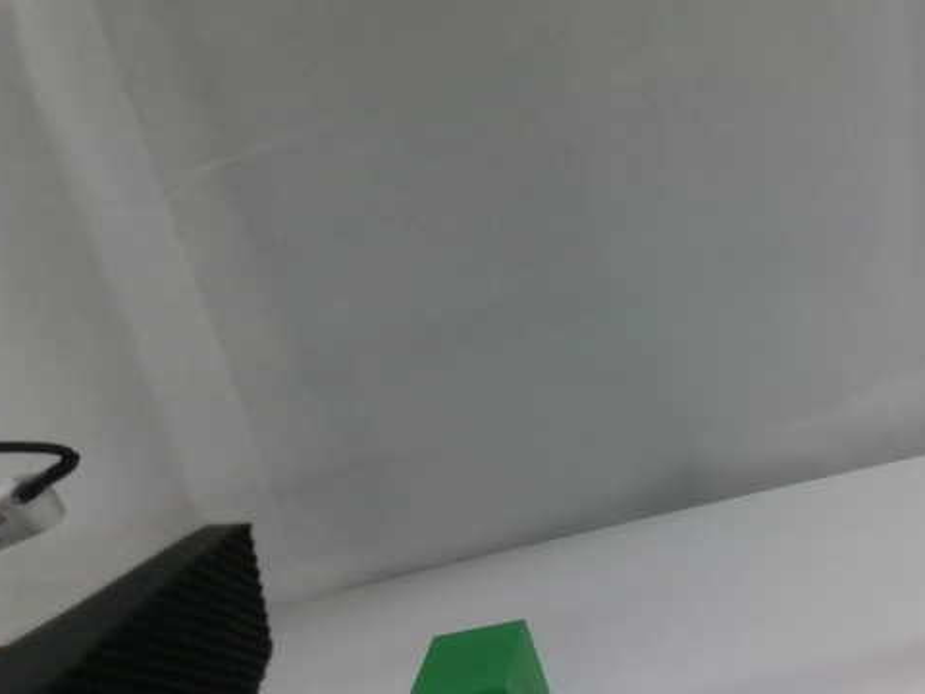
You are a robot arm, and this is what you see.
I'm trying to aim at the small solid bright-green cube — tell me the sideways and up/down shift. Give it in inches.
left: 2.3, down: 8.2
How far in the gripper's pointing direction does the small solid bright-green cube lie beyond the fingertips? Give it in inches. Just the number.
9.3
